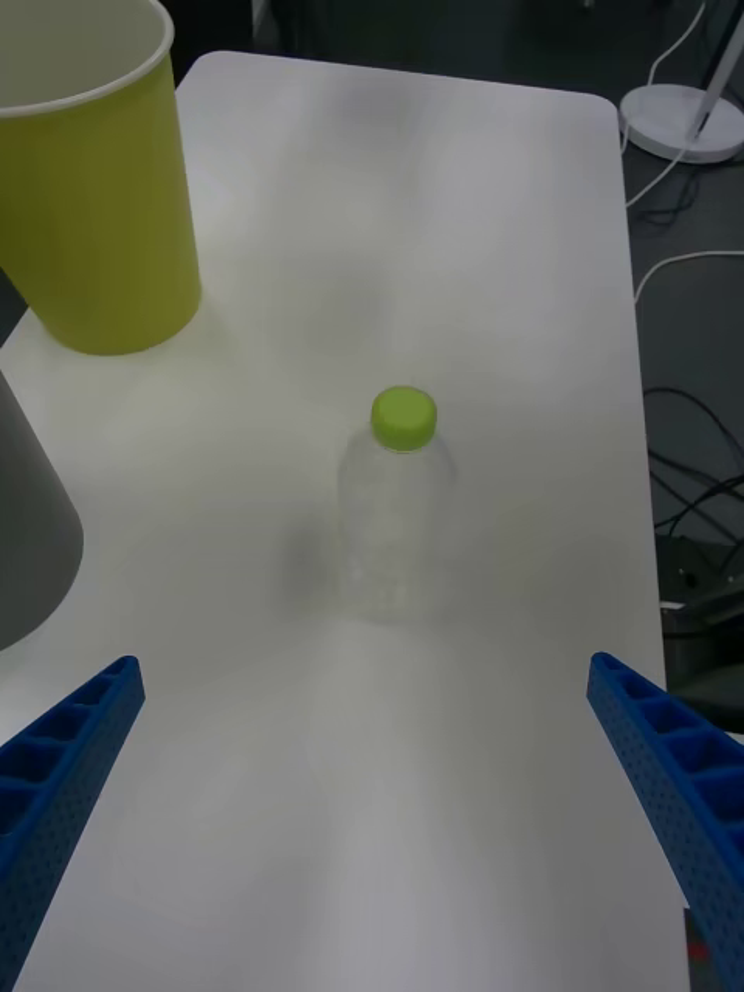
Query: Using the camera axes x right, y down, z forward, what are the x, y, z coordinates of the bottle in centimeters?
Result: (1.2, -0.6, 30.3)
